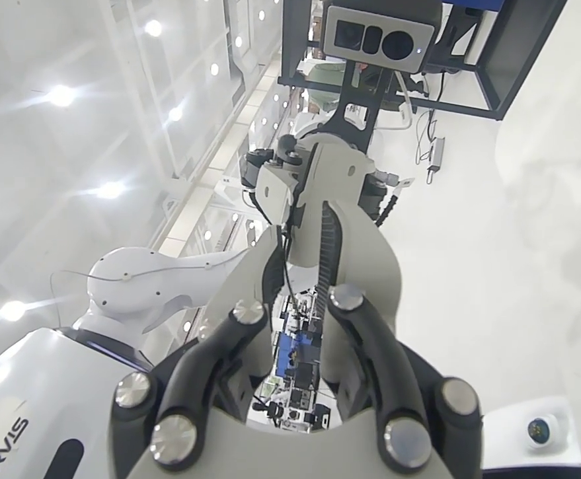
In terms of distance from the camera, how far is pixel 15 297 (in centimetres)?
377.7

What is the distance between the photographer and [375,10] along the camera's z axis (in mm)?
168

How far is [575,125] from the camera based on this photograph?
0.273m

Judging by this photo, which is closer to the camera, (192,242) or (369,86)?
(369,86)

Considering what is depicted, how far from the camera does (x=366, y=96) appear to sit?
0.234 m

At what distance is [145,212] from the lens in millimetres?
5136

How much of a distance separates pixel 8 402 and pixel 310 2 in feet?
3.929

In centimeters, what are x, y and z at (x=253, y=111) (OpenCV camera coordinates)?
(-66.8, -255.0, 620.6)

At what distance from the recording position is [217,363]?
7.6 centimetres

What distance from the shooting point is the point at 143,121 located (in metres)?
4.524

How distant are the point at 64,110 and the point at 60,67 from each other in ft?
1.533

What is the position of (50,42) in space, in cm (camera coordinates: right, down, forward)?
(-256.0, -210.9, 312.0)

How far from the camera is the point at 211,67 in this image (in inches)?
217.90

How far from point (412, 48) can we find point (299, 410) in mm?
4907

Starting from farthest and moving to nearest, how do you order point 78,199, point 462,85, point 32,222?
point 78,199 > point 32,222 > point 462,85

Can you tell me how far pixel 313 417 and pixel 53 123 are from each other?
195.19 inches

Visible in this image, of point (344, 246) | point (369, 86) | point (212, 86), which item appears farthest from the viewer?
point (212, 86)

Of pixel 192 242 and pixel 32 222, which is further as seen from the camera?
pixel 192 242

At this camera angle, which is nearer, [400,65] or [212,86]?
[400,65]

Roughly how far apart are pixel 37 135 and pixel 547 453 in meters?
4.627

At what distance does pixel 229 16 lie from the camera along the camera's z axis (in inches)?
216.23

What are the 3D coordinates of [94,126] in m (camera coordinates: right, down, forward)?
(-2.497, -1.459, 3.922)

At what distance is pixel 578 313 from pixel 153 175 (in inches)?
215.97
